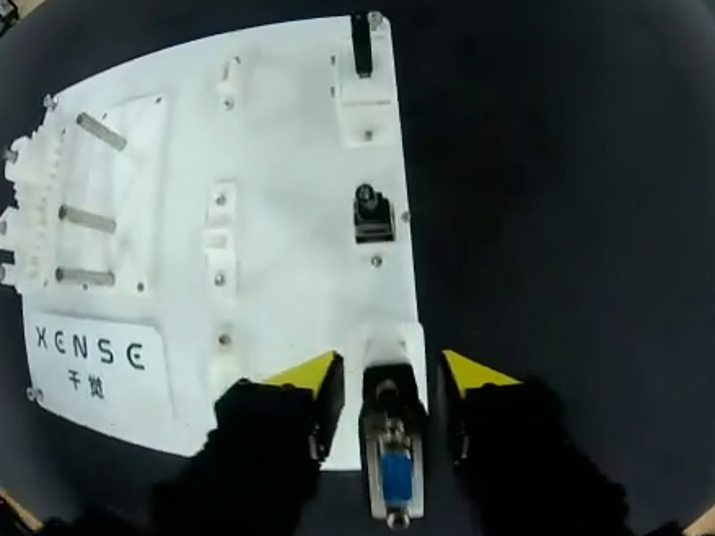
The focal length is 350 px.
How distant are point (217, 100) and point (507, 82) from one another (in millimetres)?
174

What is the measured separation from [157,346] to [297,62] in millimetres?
179

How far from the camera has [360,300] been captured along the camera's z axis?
0.531ft

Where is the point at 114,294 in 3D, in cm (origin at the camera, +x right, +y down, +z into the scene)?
(-14.6, 2.0, 16.9)

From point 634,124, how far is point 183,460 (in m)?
0.36

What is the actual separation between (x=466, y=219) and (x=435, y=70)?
91 mm

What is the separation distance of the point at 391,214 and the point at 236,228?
0.259ft

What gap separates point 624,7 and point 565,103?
0.17m

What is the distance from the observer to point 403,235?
0.535ft

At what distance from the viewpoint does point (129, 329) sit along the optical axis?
0.548ft

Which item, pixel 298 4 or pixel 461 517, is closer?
pixel 461 517

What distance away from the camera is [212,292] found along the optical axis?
166mm

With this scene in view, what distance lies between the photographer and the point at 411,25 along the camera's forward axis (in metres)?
0.18

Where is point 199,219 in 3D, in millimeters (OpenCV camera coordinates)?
(-85, -24, 170)

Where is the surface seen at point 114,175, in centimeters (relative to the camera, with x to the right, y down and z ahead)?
(-15.5, -5.2, 17.1)

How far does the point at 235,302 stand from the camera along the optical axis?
166mm

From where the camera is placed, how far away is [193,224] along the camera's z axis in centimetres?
17.0

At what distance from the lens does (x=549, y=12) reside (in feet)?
0.57

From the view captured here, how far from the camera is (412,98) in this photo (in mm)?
172
